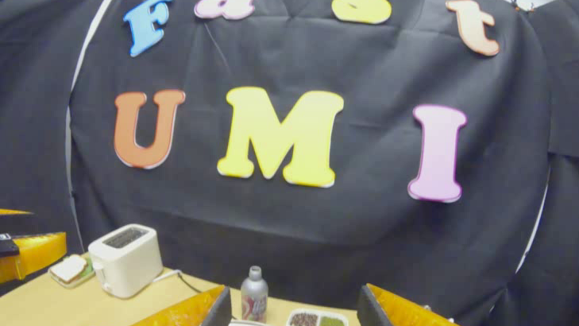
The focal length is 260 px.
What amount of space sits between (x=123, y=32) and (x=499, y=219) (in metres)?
1.677

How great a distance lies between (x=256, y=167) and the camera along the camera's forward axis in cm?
75.9

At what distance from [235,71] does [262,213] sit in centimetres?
51.9

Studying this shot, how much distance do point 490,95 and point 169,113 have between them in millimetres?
1053

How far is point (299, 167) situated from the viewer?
736mm

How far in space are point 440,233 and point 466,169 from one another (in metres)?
0.229

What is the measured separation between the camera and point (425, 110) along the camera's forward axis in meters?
0.654

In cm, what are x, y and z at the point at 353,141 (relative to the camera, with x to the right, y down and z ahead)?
(17.8, -7.0, 70.6)

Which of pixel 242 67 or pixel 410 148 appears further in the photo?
pixel 242 67

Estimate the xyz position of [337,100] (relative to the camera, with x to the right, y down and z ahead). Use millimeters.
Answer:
(139, -208, 718)

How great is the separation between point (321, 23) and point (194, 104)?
1.688ft

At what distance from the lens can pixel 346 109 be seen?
0.714m

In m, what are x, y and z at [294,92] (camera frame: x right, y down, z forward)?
(0.014, -0.241, 0.746)

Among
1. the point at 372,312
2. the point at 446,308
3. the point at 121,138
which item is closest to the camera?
the point at 372,312

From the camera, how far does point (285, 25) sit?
745 mm

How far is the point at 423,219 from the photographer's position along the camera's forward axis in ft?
2.141

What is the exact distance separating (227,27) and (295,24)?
23.6 centimetres

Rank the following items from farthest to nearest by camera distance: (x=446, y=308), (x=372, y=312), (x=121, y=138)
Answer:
1. (x=121, y=138)
2. (x=446, y=308)
3. (x=372, y=312)

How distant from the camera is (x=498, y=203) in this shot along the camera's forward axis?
23.28 inches

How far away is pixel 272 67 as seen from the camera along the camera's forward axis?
0.757 meters

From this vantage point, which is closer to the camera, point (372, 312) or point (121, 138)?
point (372, 312)

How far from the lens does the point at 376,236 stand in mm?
685

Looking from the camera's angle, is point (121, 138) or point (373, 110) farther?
point (121, 138)
